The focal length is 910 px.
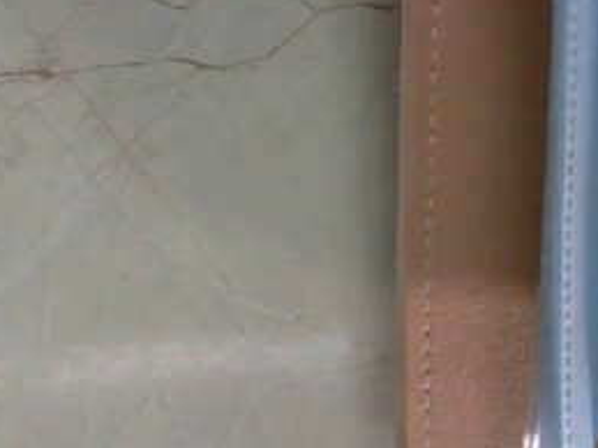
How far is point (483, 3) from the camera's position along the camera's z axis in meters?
0.13

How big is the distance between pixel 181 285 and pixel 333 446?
37 millimetres

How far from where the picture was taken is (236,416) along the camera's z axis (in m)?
0.15

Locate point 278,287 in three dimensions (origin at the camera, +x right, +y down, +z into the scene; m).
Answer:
(-0.004, 0.010, 0.143)

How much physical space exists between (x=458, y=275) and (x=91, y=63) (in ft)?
0.20

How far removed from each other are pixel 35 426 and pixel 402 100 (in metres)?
0.07

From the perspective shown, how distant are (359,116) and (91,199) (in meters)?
0.04

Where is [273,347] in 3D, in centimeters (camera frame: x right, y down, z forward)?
(-0.5, 1.9, 14.5)

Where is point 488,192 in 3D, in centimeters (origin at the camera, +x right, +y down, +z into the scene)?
(2.7, -0.5, 13.9)

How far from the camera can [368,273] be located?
0.478 ft

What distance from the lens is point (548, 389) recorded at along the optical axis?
141 millimetres

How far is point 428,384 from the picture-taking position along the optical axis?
5.89 inches

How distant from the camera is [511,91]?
0.444 ft

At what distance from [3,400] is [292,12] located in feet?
0.24

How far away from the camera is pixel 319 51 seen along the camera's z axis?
13.5 centimetres

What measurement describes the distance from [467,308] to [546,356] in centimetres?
1.3

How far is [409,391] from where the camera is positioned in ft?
0.49

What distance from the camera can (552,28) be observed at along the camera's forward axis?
13.0 cm
